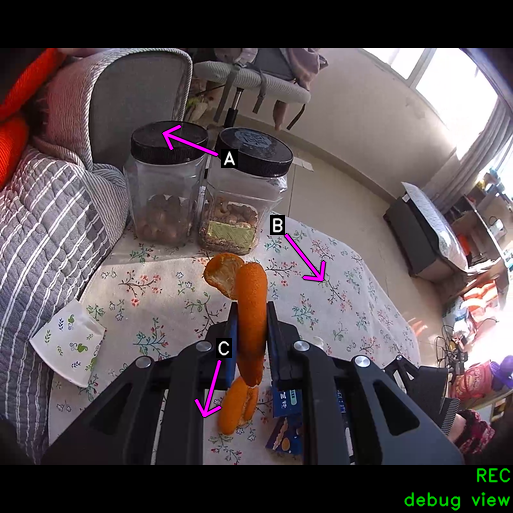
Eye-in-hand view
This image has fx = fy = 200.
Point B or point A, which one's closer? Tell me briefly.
Point A is closer to the camera.
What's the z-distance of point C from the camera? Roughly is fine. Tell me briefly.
That's 0.17 m.
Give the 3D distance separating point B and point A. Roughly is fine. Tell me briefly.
Somewhere around 0.32 m.
